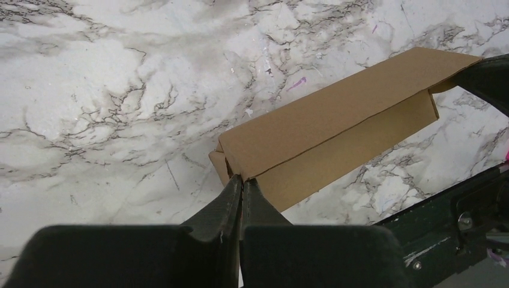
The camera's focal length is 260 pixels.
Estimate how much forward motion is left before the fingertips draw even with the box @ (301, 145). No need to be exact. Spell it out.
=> Two centimetres.
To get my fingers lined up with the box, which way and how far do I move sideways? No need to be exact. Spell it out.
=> Right: three centimetres.
